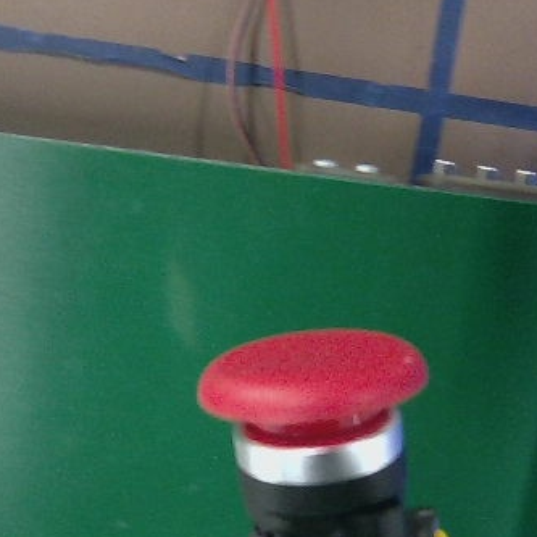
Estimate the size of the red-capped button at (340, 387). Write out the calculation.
Real size ≈ 4.1 cm
Opposite edges: (199, 387), (423, 387)
Apparent size = 423 - 199 = 224 px
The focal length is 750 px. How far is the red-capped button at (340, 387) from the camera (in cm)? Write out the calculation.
Distance from the camera = focal length · real size / apparent size = 750 · 4.1 / 224 = 13.7 cm
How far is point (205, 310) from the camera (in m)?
0.255
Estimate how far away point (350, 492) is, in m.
0.130
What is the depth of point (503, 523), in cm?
27.4
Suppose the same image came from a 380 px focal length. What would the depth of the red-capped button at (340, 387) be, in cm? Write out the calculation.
Distance from the camera = focal length · real size / apparent size = 380 · 4.1 / 224 = 7.0 cm
